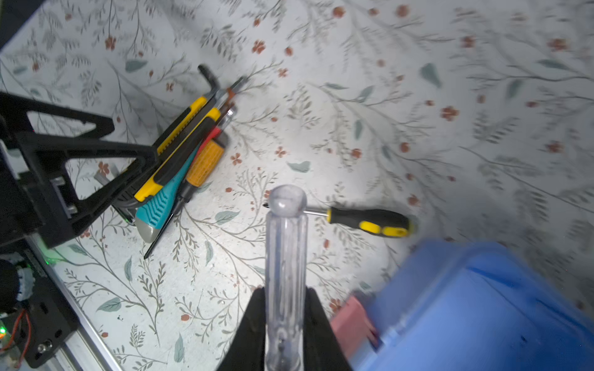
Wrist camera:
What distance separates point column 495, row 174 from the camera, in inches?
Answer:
9.3 inches
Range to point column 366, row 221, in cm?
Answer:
22.0 centimetres
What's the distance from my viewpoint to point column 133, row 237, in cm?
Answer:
25.3 centimetres
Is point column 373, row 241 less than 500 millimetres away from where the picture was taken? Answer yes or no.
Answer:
yes
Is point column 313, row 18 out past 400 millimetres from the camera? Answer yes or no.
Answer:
no
